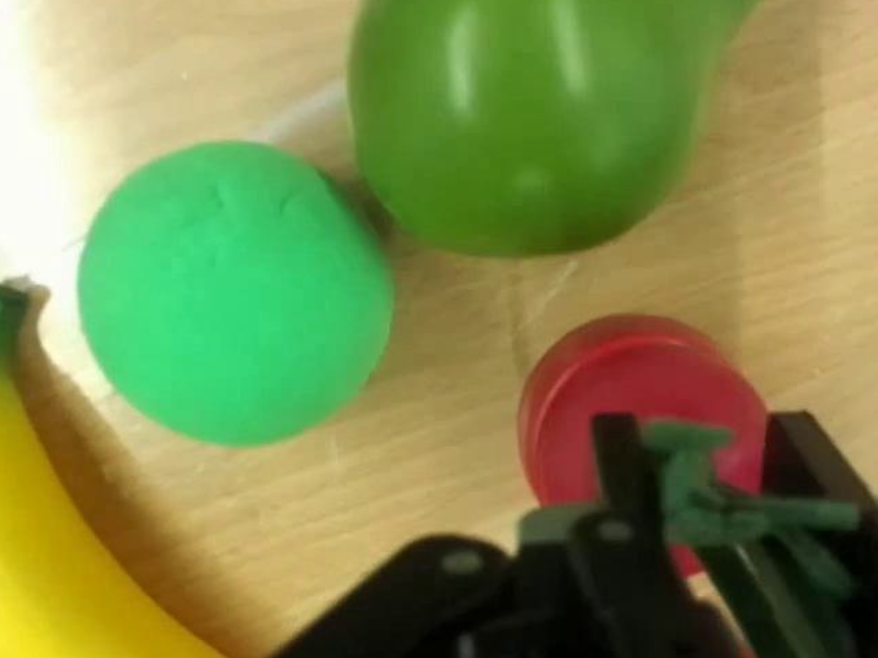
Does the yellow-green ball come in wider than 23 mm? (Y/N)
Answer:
Y
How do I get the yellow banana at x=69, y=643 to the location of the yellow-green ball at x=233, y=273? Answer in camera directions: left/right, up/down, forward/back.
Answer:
54 mm to the right, 77 mm up and 47 mm back
